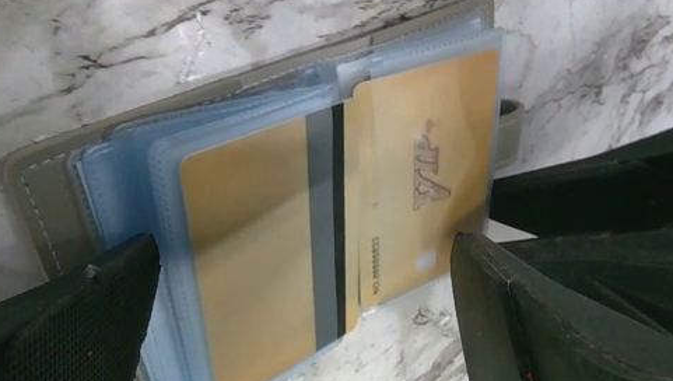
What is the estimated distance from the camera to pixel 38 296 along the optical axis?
0.10 metres

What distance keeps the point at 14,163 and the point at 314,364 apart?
0.443ft

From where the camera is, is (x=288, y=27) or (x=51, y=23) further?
(x=288, y=27)

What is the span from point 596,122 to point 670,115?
97 millimetres

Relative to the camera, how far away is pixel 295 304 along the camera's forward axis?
0.18 m

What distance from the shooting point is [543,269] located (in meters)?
0.19

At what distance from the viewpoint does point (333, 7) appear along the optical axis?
6.59 inches

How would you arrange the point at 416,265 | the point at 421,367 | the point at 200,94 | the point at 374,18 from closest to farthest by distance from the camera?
the point at 200,94 → the point at 374,18 → the point at 416,265 → the point at 421,367

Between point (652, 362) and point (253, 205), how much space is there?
107 mm

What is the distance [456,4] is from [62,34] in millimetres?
126

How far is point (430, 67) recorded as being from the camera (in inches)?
7.19

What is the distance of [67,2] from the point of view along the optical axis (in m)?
0.12

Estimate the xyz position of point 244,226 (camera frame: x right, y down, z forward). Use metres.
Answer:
(-0.024, 0.009, 0.159)

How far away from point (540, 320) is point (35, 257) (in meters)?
0.11

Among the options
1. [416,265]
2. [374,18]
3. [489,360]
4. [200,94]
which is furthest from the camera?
[416,265]

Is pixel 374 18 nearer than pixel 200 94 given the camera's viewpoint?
No

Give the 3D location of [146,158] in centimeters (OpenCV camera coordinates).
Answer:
(-4.4, -0.7, 13.9)

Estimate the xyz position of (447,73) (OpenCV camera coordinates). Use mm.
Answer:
(34, -36, 188)

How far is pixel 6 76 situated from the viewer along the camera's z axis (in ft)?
0.40

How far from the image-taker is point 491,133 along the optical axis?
0.21m

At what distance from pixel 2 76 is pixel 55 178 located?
26 mm

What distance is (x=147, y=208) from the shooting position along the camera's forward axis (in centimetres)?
14.5

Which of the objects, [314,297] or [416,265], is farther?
[416,265]
